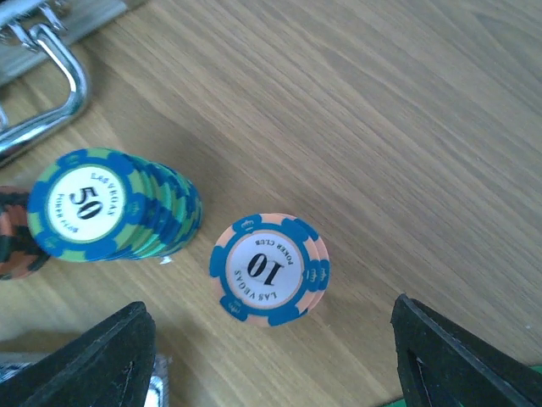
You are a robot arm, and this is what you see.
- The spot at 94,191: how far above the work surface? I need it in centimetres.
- 4.4 centimeters
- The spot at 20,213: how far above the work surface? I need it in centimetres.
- 2.0 centimeters
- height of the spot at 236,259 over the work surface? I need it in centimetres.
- 3.4 centimeters
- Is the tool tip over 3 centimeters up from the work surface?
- yes
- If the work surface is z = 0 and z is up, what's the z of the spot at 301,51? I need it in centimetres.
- 0.0 centimeters
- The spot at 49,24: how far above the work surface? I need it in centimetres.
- 2.6 centimeters
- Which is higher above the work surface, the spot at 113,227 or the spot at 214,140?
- the spot at 113,227
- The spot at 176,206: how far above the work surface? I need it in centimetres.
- 2.9 centimeters
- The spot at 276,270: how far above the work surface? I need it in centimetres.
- 3.4 centimeters
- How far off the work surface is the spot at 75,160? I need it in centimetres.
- 4.4 centimeters
